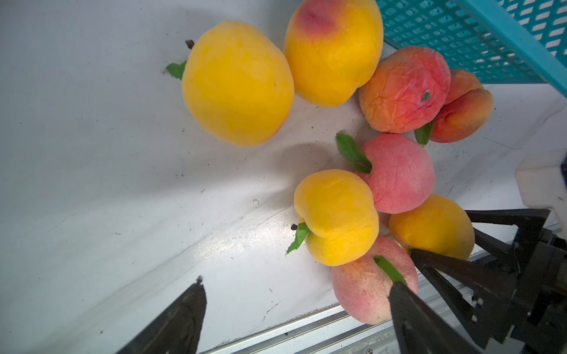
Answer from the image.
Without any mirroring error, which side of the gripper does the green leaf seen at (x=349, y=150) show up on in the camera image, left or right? right
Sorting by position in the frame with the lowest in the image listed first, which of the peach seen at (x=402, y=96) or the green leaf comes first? the green leaf
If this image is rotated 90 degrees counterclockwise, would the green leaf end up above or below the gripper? above
